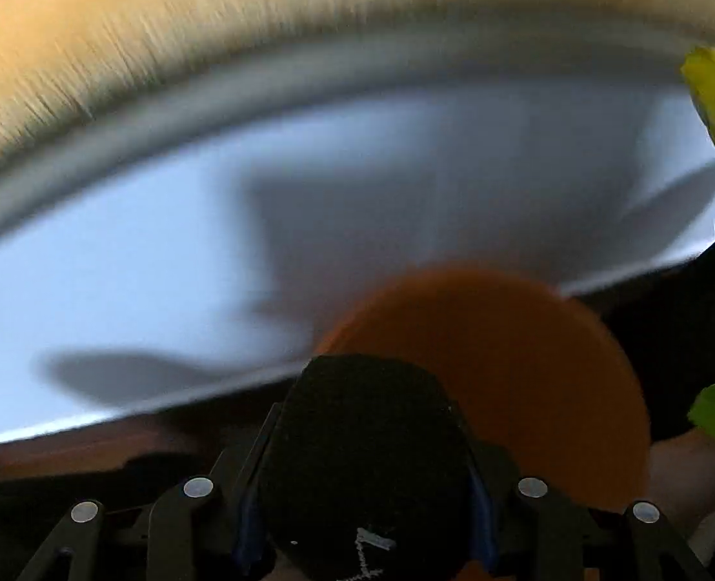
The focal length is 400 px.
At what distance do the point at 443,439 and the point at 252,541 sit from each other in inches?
1.87

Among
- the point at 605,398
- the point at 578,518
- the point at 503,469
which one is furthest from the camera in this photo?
the point at 605,398

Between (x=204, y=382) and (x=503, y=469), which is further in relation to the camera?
(x=204, y=382)

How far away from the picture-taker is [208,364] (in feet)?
1.04

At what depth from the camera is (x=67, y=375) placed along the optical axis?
26.6 centimetres

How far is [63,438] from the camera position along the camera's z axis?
385 millimetres

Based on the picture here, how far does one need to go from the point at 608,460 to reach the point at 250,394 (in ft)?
1.17

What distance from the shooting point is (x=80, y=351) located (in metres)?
0.24

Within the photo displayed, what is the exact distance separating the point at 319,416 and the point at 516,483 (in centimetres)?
4.7

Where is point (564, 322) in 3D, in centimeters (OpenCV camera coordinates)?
(14.2, 2.0, 24.5)

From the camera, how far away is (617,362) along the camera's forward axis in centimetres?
22.2

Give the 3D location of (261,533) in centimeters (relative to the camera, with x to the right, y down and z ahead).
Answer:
(-2.1, 5.1, 7.1)

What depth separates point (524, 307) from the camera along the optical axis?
0.847 feet

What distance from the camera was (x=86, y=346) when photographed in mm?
239

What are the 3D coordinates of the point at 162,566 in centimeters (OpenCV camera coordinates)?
(-3.3, 4.5, 4.8)

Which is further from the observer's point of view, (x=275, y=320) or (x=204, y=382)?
(x=204, y=382)

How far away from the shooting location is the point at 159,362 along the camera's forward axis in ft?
0.96

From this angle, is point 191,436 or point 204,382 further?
point 191,436

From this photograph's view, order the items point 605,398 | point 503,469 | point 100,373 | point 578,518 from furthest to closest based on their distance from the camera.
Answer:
point 100,373, point 605,398, point 503,469, point 578,518

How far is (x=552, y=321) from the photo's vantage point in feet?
0.83

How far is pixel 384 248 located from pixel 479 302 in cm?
7.9

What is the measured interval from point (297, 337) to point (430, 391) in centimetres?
23.3

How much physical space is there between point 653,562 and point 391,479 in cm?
5.7
